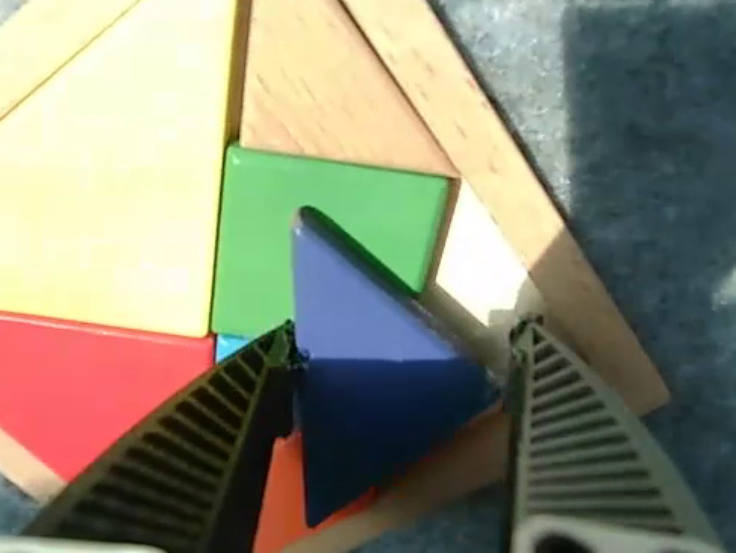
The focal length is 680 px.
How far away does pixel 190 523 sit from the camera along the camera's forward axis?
8.6 centimetres

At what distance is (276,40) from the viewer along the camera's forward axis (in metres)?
0.097

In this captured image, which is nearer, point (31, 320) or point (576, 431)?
point (576, 431)

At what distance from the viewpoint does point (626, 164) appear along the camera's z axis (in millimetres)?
116

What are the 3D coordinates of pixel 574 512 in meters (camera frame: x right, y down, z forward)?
(0.024, 0.028, 0.083)

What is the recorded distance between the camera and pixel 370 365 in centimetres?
11.6

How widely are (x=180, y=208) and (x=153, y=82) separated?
0.067 feet

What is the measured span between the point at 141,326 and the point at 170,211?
0.078ft

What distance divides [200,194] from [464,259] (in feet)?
0.152

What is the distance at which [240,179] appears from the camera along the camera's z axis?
107 millimetres

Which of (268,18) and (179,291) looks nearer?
(268,18)

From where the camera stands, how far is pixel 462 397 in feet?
0.388

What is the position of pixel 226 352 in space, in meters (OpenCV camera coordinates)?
(-0.026, 0.014, 0.124)

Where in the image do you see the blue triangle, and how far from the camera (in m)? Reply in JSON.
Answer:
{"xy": [371, 382], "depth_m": 0.117}

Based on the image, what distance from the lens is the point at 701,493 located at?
155 mm

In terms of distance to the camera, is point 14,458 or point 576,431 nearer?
point 576,431

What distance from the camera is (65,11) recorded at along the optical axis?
0.094 metres

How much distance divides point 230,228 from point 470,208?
4.0 cm
